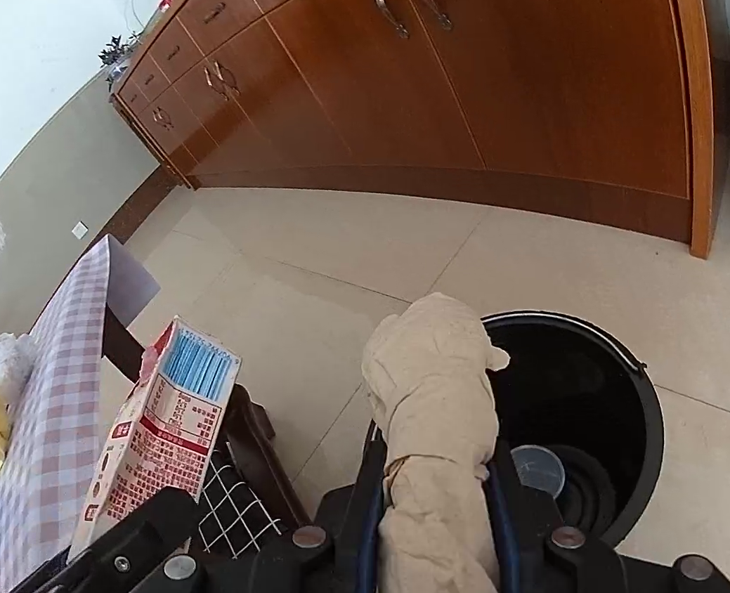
Prompt: What's the spatial distance between the crumpled beige paper wad @ (440, 490) and the black bin @ (598, 391)?
Response: Around 34.1 cm

Prompt: What distance is the black bin @ (598, 391) from the camera at?
Response: Around 35.4 cm

Prompt: Would you say the crumpled beige paper wad @ (440, 490) is behind the surface at (145, 320), depth-wise, from the camera's view? True or false?
Response: False

Prompt: How far away does the surface at (141, 38) sit from the point where this was shot?
Response: Around 186.6 cm

Prompt: Which is more close to camera, the surface at (482, 543) or the surface at (188, 522)?
Response: The surface at (482, 543)

Prompt: What's the depth to the surface at (460, 580)?
Response: Around 6.4 cm

Prompt: Can you tell how far the surface at (726, 227) is from the camera?
Response: Around 54.1 cm

